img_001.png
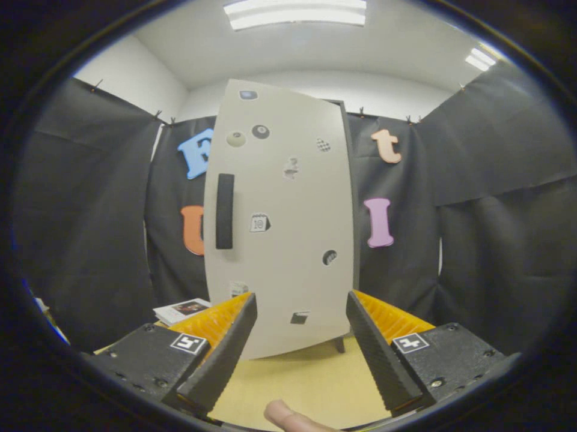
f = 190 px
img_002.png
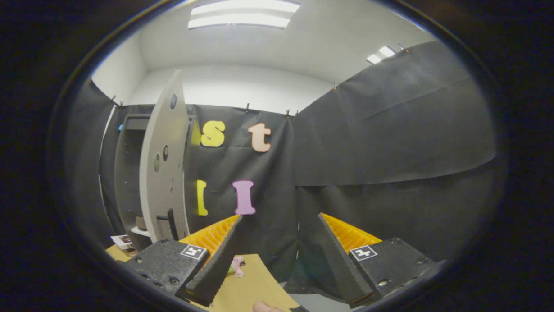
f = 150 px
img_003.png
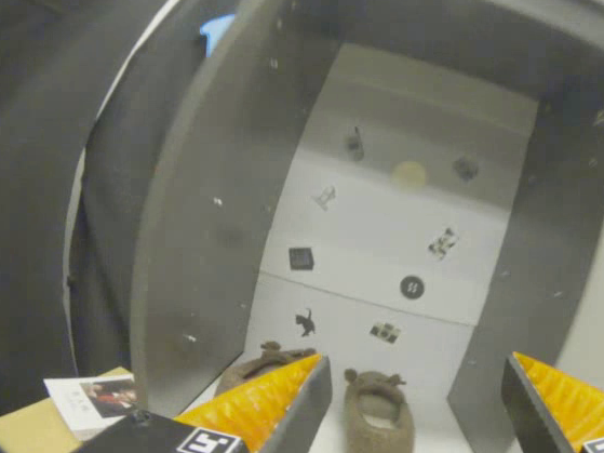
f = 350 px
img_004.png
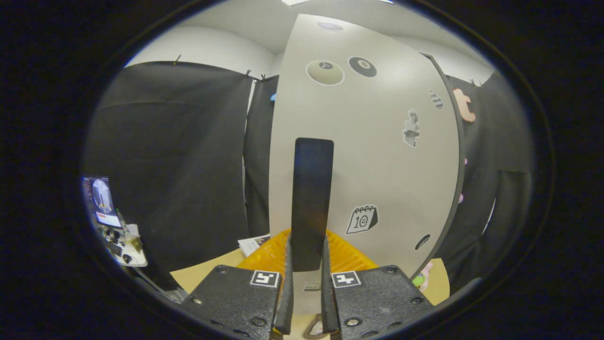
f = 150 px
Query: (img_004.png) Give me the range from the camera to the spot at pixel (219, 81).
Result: 758 mm
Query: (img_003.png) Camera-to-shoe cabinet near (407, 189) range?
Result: 470 mm
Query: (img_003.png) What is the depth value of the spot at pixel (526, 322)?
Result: 299 mm
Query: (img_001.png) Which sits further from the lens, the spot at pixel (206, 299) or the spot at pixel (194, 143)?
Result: the spot at pixel (194, 143)
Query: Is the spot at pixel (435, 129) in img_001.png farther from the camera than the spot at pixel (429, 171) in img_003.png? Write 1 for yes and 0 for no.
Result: 1
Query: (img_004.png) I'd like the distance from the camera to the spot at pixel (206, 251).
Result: 800 mm
